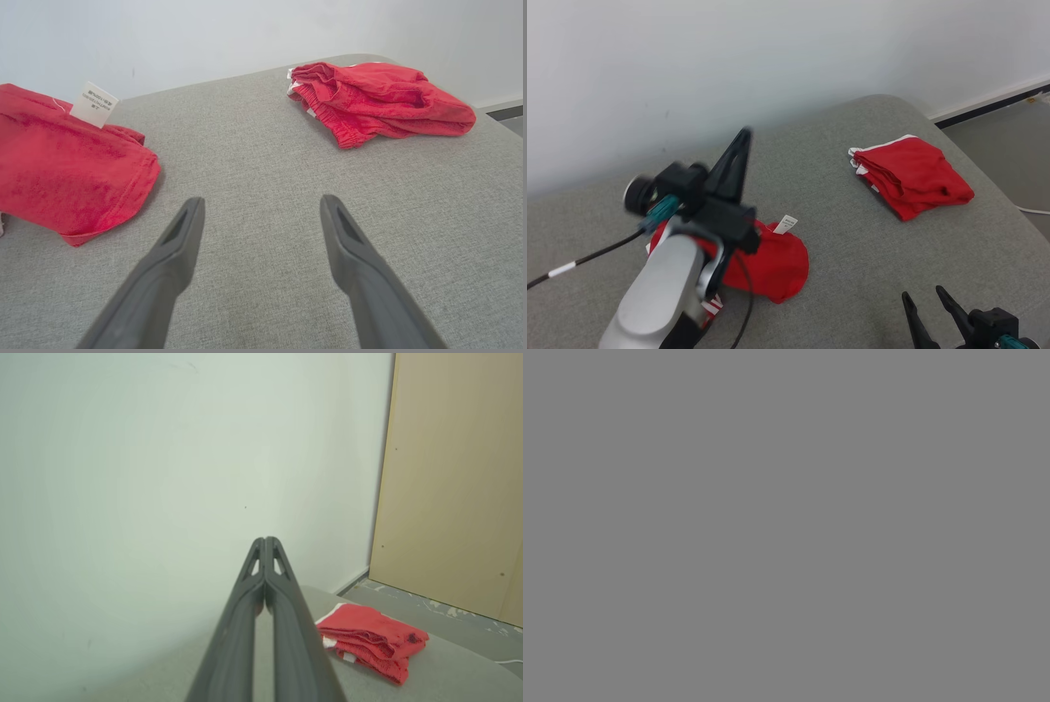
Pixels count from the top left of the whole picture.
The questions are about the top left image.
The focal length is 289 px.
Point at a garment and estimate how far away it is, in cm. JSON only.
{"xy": [29, 162], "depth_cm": 20.7}
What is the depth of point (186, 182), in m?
0.265
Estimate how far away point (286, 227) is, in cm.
22.4
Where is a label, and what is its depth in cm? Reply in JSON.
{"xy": [95, 104], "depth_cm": 23.1}
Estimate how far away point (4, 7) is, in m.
0.489
